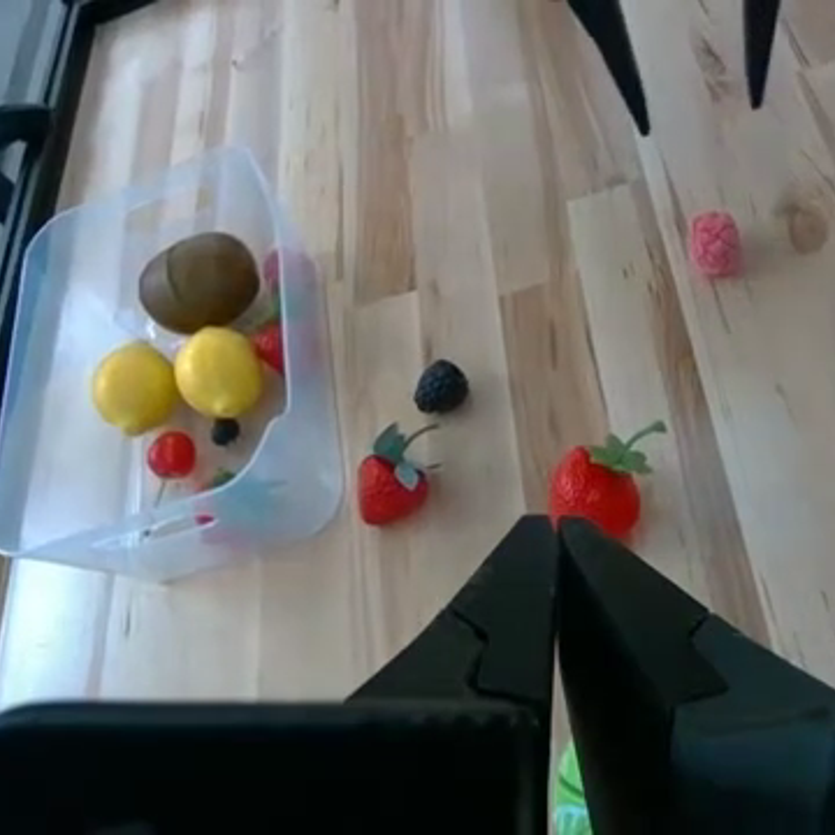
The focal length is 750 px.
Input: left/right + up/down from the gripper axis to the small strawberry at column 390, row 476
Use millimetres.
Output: left 58 mm and down 79 mm
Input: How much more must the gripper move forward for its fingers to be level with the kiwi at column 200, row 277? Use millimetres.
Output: 296 mm
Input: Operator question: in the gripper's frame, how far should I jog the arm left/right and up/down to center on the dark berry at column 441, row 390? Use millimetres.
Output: left 37 mm and down 50 mm
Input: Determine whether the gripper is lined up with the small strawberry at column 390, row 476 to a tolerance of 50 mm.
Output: no
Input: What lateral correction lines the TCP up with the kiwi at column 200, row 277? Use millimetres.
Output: left 166 mm
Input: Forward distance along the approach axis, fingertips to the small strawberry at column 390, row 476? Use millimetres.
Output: 208 mm
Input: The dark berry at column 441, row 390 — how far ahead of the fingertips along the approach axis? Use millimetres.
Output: 240 mm
